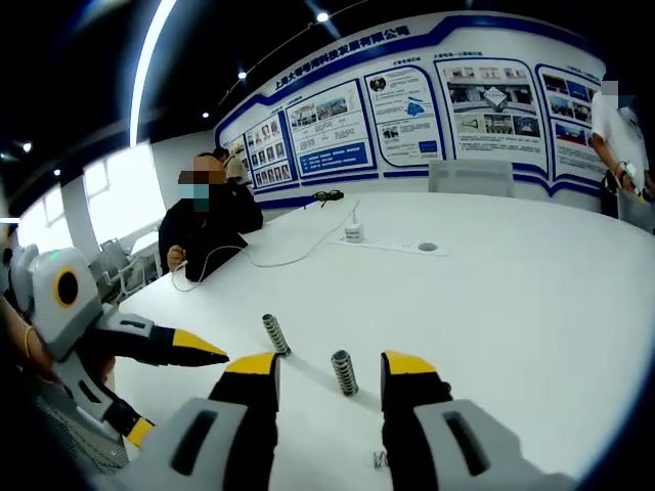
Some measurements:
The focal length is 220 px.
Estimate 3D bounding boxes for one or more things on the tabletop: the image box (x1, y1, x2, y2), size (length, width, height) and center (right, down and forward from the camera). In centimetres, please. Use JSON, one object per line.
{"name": "metal spring", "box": [331, 350, 358, 396], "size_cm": [1.3, 1.1, 5.7], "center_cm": [1.6, 11.1, 15.6]}
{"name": "metal spring", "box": [262, 314, 292, 357], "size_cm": [1.5, 0.6, 5.7], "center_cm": [-5.4, 10.1, 21.6]}

